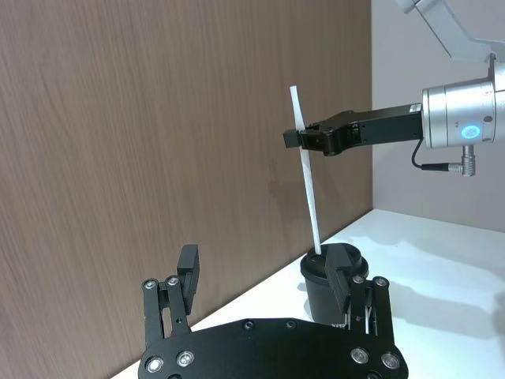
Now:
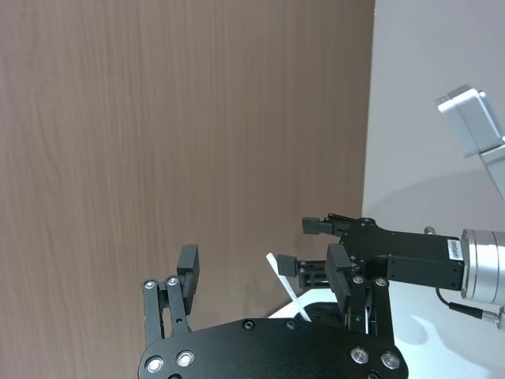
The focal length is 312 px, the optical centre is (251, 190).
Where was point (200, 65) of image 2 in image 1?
[190, 24]
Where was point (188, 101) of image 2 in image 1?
[182, 61]
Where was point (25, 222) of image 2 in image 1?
[46, 181]
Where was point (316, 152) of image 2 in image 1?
[318, 106]
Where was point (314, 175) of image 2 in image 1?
hidden
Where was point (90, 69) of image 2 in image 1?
[85, 35]
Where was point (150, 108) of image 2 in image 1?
[146, 70]
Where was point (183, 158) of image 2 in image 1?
[183, 117]
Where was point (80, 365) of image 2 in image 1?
[110, 308]
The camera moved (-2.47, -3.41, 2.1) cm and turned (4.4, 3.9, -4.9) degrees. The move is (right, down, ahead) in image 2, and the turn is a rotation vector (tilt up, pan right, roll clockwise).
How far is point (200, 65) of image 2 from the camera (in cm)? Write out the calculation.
Same point in image 1: (190, 24)
Lens distortion: small
Without the rotation = (190, 24) rotated by (-4.4, -3.9, 4.9) degrees = (184, 46)
Parallax in y = 46 - 65 = -19 px
Pixels from centre = 46 - 190 = -144 px
Depth = (focal length × move down - pixels from centre × move ahead) / parallax = (312 × (-3.41) - (-144) × 2.1) / (-19) = (-1063.92 - (-302.4)) / (-19) = -761.52 / (-19) = 40.1 cm
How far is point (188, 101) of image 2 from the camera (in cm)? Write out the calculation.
Same point in image 1: (182, 61)
Lens distortion: small
Without the rotation = (182, 61) rotated by (-4.4, -3.9, 4.9) degrees = (172, 80)
Parallax in y = 80 - 101 = -21 px
Pixels from centre = 80 - 190 = -110 px
Depth = (focal length × move down - pixels from centre × move ahead) / parallax = (312 × (-3.41) - (-110) × 2.1) / (-21) = (-1063.92 - (-231)) / (-21) = -832.92 / (-21) = 39.7 cm
